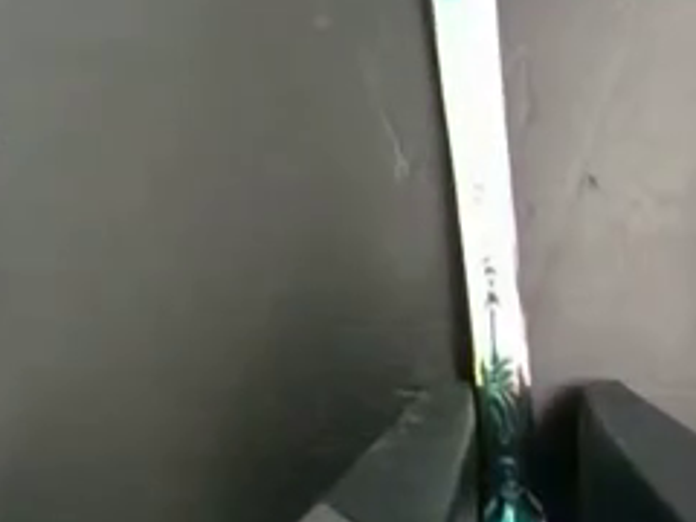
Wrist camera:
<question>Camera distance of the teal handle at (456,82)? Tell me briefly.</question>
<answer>The range from the camera to the teal handle at (456,82) is 107 mm.</answer>
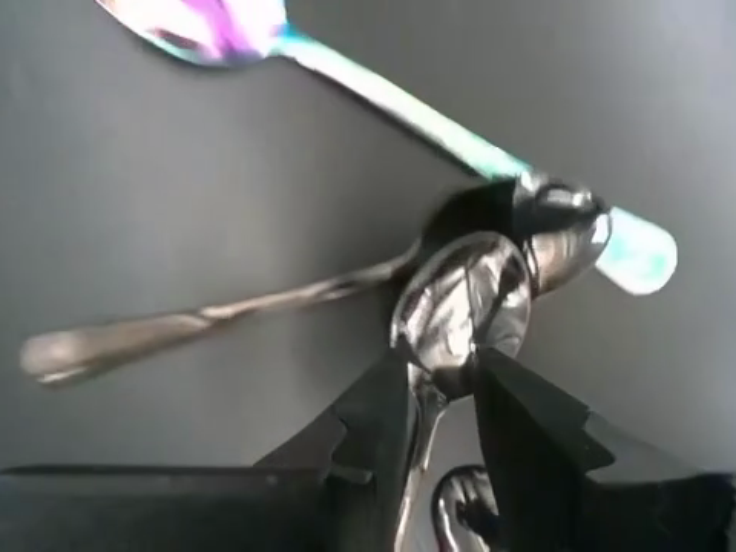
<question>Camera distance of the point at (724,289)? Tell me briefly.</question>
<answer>The range from the camera to the point at (724,289) is 162 mm.</answer>
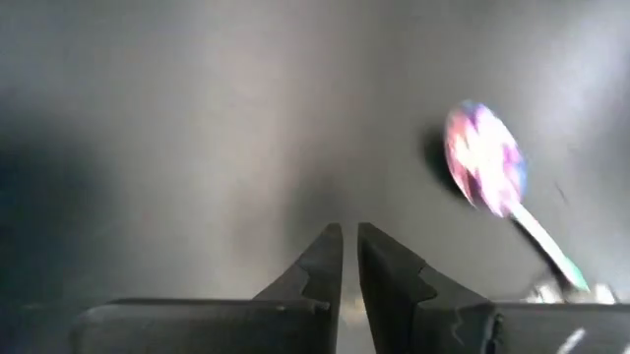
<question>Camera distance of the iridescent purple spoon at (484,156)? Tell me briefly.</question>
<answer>The range from the camera to the iridescent purple spoon at (484,156) is 169 mm.</answer>
